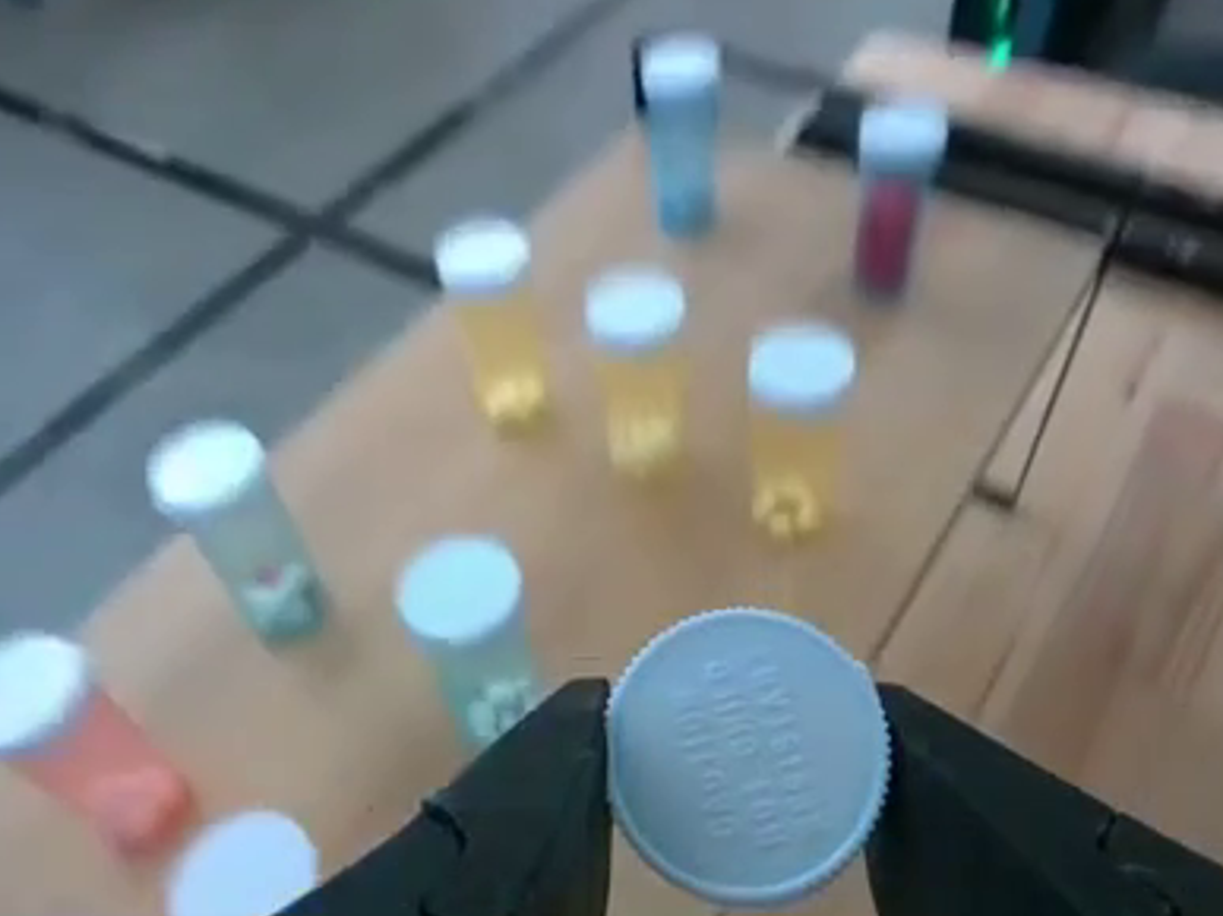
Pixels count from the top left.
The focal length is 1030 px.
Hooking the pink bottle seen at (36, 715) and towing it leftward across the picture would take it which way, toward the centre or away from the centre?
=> away from the centre
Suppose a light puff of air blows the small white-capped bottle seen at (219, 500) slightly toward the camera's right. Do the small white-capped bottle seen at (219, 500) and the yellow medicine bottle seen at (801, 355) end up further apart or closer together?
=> closer together
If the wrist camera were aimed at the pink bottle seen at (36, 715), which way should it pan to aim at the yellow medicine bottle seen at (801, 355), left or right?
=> right
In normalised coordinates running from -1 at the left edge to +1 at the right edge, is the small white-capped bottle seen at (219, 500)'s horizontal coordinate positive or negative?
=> negative
